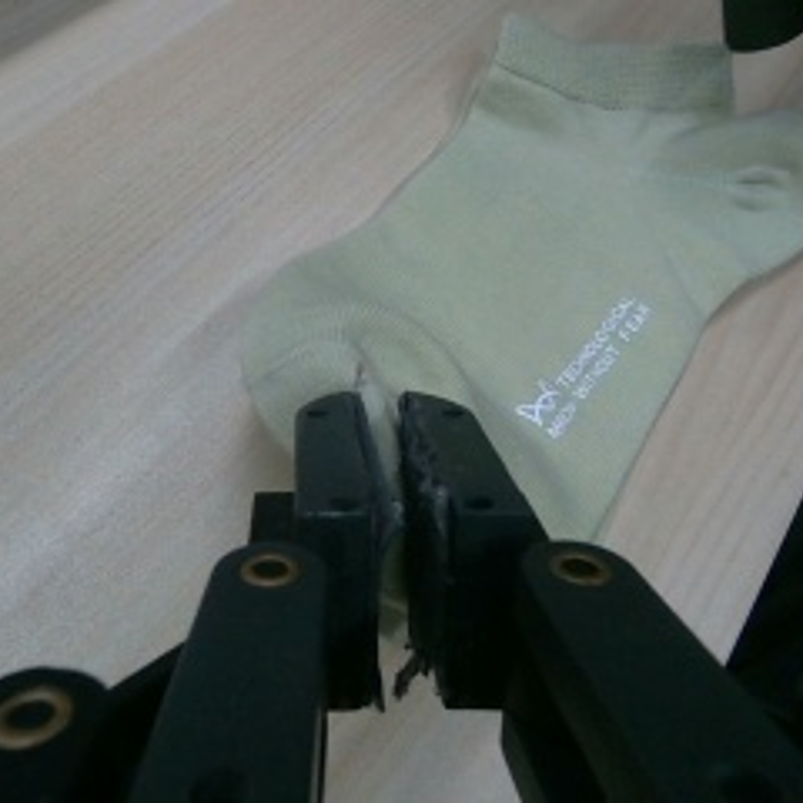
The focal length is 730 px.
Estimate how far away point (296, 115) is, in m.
0.19
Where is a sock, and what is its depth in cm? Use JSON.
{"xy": [530, 282], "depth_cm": 17.1}
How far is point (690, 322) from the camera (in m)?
0.17
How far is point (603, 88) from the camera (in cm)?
19.7
